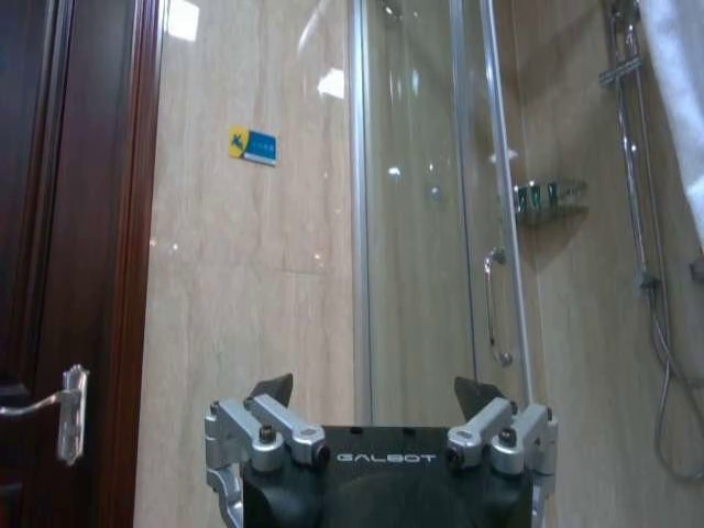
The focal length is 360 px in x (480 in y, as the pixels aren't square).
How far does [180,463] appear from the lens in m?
0.748

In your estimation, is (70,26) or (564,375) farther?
(564,375)

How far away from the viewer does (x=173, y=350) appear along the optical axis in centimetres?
77.1

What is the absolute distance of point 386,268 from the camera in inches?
40.80

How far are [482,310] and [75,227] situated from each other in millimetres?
878

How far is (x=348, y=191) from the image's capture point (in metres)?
1.055

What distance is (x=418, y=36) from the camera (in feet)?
3.192

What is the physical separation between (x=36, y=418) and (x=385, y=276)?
0.820 meters

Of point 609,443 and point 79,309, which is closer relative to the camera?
point 79,309

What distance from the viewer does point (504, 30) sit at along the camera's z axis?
5.262ft

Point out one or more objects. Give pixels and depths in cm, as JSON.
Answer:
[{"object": "beige tiled wall", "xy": [254, 275], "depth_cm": 88.4}, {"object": "door handle", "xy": [62, 408], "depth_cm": 73.0}]

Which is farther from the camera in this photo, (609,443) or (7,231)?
(609,443)

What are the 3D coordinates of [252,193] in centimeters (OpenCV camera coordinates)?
(-27.0, -14.4, 91.1)

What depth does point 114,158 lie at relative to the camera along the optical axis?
0.836 metres

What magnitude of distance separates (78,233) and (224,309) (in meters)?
0.341

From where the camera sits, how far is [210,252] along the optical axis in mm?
840

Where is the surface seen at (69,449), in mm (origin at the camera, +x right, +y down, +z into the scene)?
(-592, 279, 727)

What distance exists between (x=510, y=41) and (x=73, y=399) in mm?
1840
